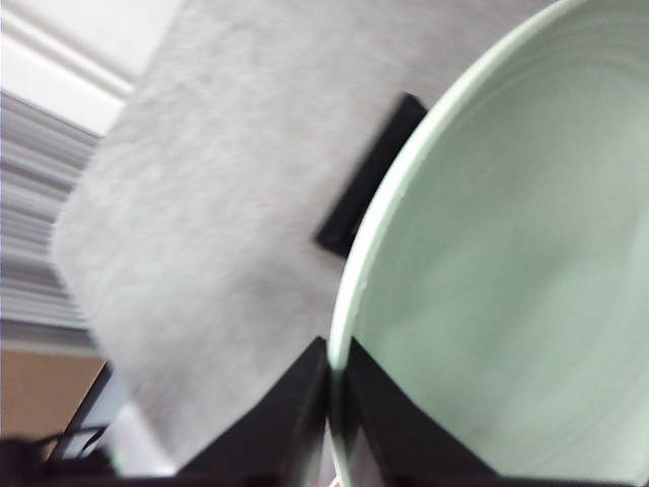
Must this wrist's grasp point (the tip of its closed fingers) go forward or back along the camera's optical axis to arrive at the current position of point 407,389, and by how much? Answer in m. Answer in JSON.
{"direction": "forward", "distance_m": 0.018}

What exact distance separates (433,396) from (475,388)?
0.021m

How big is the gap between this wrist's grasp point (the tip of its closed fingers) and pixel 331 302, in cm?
25.6

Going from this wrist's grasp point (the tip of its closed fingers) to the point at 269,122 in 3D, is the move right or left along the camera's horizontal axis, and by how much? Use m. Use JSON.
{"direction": "left", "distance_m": 0.067}

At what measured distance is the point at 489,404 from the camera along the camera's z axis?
0.547ft

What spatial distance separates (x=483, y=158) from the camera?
132 mm

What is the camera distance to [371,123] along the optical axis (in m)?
0.402

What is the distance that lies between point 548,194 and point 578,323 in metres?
0.061

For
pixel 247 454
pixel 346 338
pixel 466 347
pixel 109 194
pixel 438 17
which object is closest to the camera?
pixel 247 454

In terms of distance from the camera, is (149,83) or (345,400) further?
(149,83)

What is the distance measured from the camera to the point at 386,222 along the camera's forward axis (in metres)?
0.098

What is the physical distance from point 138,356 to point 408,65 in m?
0.402

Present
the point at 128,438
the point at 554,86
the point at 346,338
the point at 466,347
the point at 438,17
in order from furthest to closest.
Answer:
1. the point at 128,438
2. the point at 438,17
3. the point at 466,347
4. the point at 554,86
5. the point at 346,338

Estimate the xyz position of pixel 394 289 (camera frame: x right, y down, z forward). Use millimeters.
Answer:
(18, 14, 133)

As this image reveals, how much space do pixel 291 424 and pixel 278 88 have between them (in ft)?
1.466

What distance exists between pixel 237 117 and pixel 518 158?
1.364ft

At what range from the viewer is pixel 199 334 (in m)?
0.454

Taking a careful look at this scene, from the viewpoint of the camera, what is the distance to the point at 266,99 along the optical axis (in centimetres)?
48.6

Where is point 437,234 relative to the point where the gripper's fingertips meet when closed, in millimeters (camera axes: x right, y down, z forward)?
(30, -32, 11)

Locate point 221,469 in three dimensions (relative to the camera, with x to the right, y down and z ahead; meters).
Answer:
(-0.016, 0.033, 0.067)

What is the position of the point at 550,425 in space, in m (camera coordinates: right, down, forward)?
(0.085, 0.072, 0.179)

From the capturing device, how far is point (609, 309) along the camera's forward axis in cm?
18.4

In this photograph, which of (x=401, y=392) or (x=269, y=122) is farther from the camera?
(x=269, y=122)

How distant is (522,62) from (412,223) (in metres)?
0.051

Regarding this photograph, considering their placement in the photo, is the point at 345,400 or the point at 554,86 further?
the point at 554,86

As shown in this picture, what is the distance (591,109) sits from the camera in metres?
0.143

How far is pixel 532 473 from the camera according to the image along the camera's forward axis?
17.3cm
